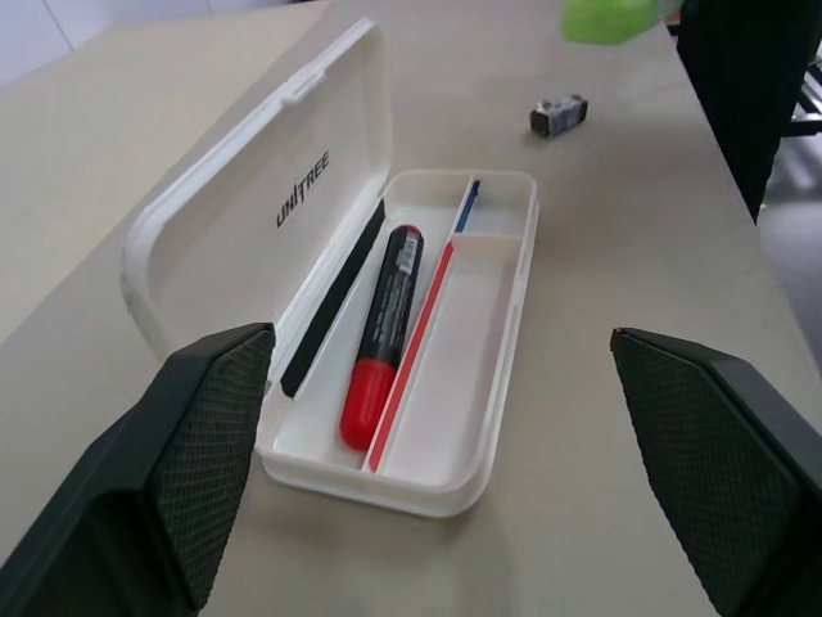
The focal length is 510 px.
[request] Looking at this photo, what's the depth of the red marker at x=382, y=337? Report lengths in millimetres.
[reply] 216
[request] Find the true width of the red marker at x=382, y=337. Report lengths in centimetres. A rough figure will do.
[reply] 2
